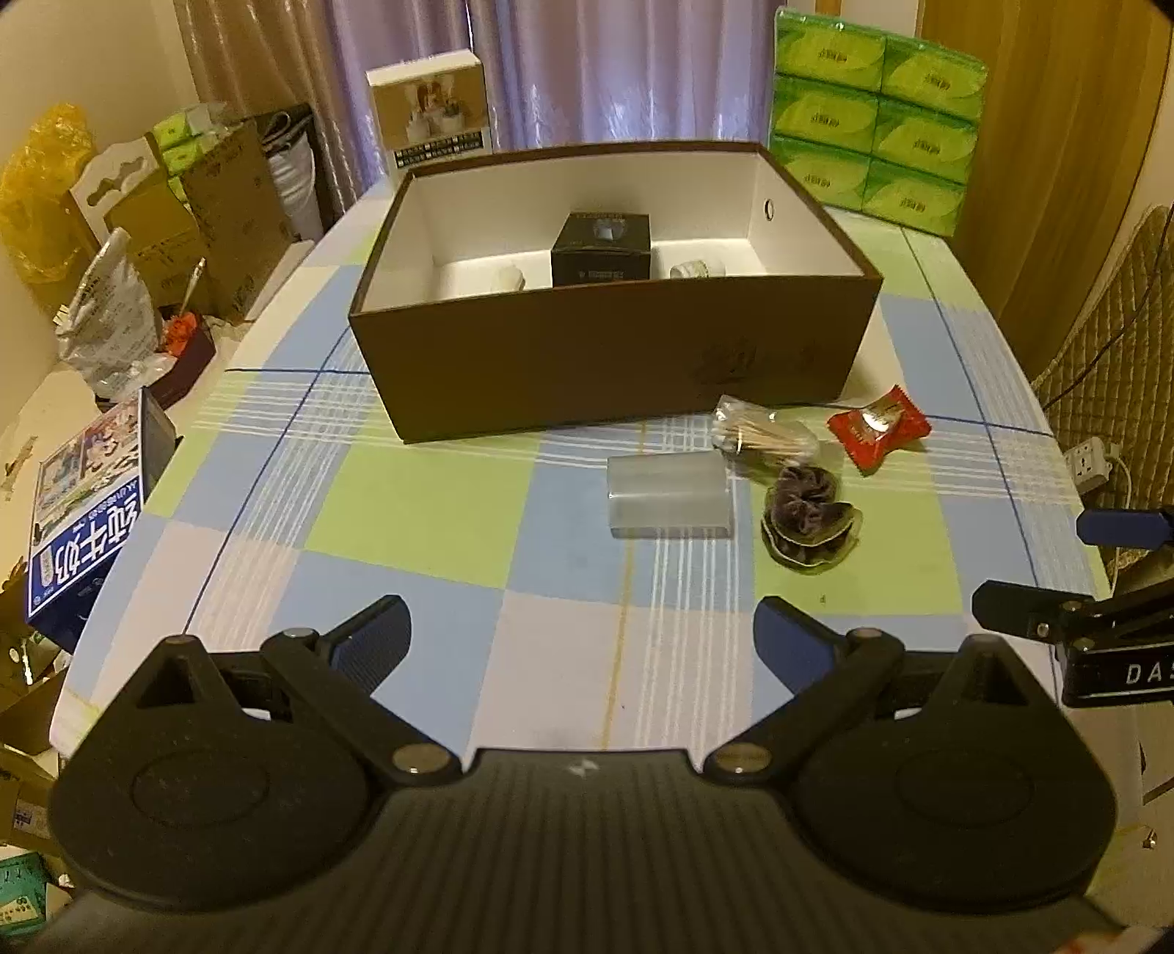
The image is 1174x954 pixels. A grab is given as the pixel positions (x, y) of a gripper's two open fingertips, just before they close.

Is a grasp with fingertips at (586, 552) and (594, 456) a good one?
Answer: No

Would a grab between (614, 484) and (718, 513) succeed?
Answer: No

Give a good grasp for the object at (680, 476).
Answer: [[661, 448], [674, 558]]

